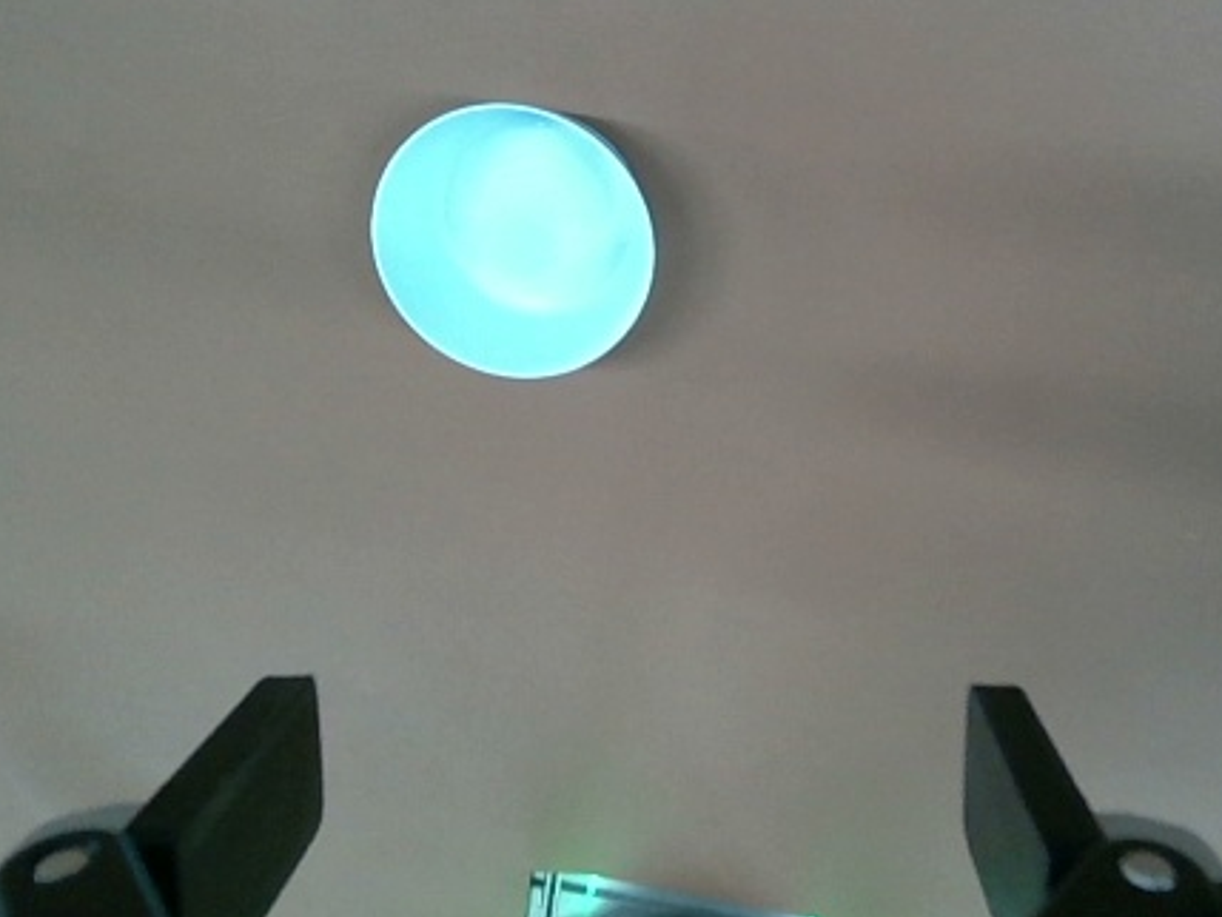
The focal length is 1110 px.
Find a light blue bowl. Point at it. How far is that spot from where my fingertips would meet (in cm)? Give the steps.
Where the fingertips would meet: pixel (652, 710), depth ≈ 16.4 cm
Light blue bowl: pixel (511, 232), depth ≈ 49.4 cm
Ahead = object depth − fingertip depth = 49.4 − 16.4 = 33.0 cm
Right of the fingertips ≈ -8.5 cm
Down from the fingertips ≈ -9.4 cm
Total distance = √(ahead² + right² + down²) = √(33.0² + (-8.5)² + (-9.4)²) = 35.3 cm
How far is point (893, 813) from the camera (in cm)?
60.3
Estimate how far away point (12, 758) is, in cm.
64.0
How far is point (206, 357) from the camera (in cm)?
53.1
